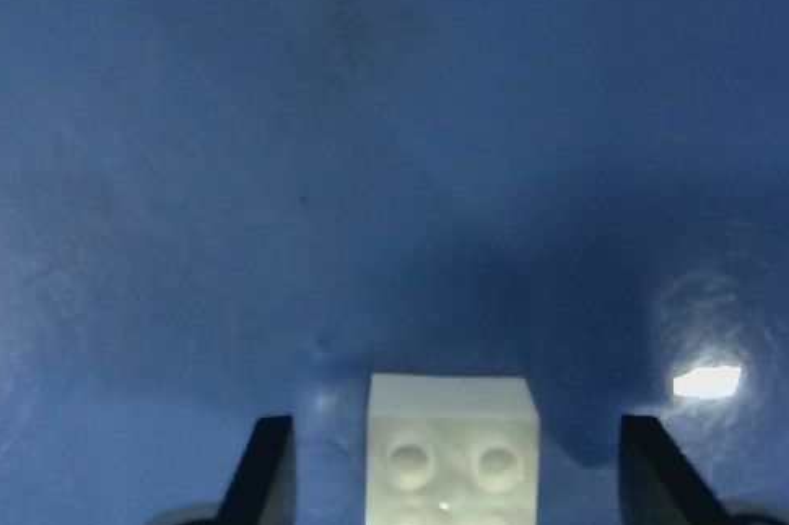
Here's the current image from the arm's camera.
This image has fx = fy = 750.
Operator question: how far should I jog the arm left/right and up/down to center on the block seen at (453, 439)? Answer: Move 0.3 centimeters left and 0.8 centimeters up.
